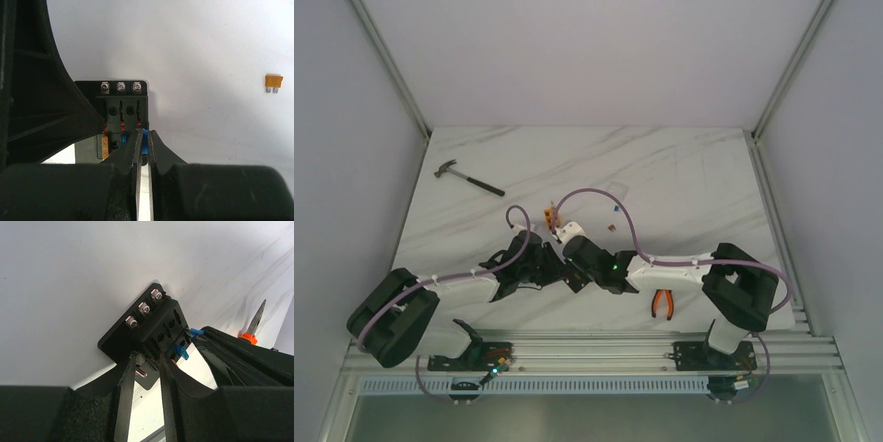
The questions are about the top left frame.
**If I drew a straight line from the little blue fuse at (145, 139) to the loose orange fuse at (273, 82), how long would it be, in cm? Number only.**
16.5

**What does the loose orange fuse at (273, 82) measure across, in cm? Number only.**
1.8

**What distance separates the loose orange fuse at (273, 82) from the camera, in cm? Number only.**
19.2

